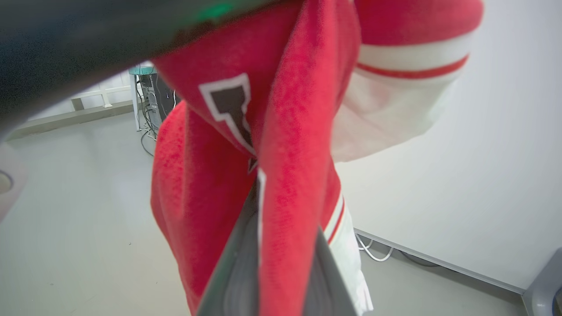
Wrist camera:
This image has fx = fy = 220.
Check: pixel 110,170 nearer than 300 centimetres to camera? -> Yes
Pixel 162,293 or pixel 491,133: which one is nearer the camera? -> Pixel 491,133
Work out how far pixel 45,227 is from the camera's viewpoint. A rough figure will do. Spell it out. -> Eighty-three centimetres
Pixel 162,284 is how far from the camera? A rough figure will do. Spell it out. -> Sixty-two centimetres
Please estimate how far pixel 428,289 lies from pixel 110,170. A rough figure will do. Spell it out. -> One hundred fifty-nine centimetres
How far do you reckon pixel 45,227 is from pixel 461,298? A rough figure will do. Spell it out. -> One hundred fifty centimetres
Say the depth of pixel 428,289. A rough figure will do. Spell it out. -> Fifty-nine centimetres
